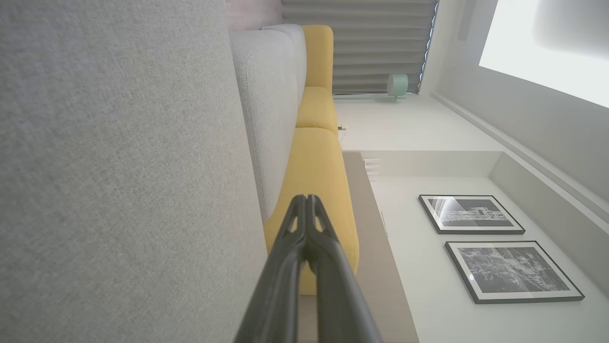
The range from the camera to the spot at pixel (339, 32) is 330 cm.
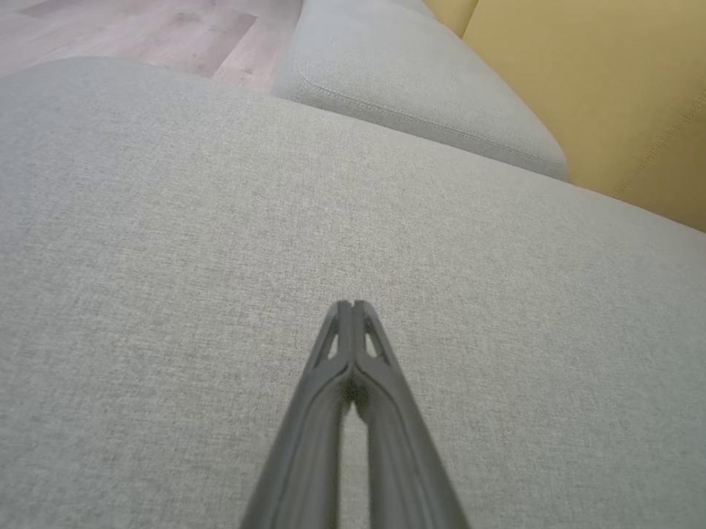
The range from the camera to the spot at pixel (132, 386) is 14 cm.
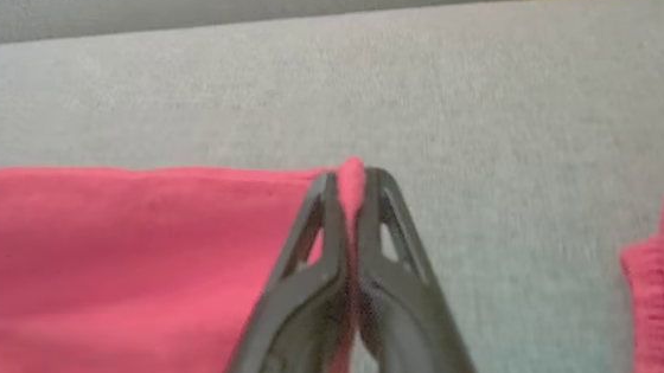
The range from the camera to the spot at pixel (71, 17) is 51 cm.
